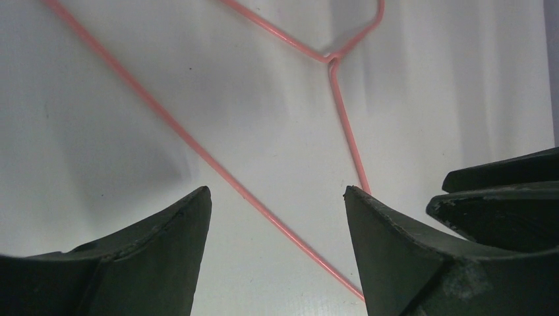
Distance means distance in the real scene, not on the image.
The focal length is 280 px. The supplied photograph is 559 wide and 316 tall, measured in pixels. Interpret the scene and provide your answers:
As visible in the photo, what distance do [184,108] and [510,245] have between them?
18.3 cm

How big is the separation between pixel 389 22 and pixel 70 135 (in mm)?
266

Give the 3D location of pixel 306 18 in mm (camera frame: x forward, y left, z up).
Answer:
(209, -19, 105)

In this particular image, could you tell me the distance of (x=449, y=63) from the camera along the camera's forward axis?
318mm

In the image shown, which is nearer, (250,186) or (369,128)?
(250,186)

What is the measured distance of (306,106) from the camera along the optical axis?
0.206 meters

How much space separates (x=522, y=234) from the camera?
0.134m

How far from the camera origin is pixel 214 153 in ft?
0.551

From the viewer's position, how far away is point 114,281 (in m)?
0.062

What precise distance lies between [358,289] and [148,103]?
0.676 feet

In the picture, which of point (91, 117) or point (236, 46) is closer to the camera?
point (91, 117)

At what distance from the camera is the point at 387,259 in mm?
92

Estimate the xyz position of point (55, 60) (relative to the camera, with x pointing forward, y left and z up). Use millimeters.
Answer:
(129, 103, 45)

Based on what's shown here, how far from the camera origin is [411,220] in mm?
96

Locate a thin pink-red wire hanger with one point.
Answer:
(195, 145)

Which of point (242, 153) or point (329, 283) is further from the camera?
point (329, 283)

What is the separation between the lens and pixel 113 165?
0.140m

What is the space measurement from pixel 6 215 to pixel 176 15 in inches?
4.96
